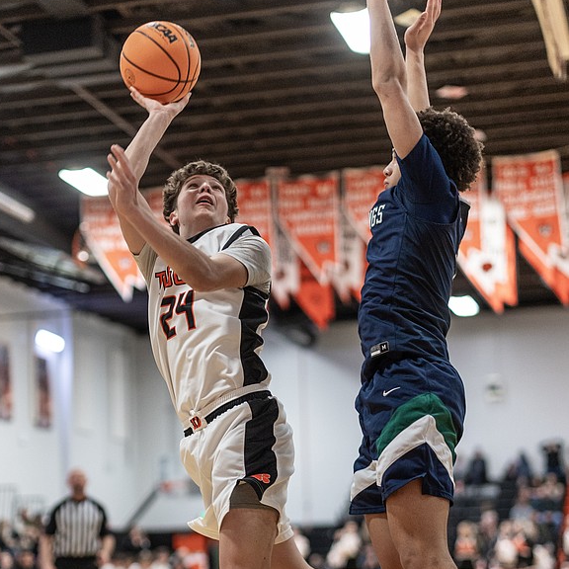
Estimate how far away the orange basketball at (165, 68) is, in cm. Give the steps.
Endpoints: (162, 21), (162, 104)
Physical span ≈ 30.5 cm
Apparent span = 104 - 21 = 83 px
Focal length ≈ 1090 px
Distance = focal length × physical span / apparent span = 1090 × 30.5 / 83 = 400.5 cm
